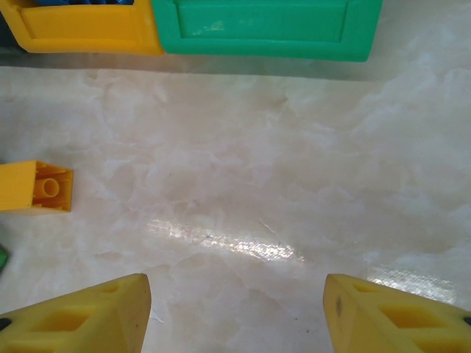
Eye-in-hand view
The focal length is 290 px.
With the camera unmoved, the horizontal direction the yellow-orange container located at x=81, y=33 must move in to be centred is right.
from the camera's view, the yellow-orange container located at x=81, y=33 is, relative to the green container located at x=265, y=29, on the left.
best vertical move in the frame to get away from the green container located at x=265, y=29: down
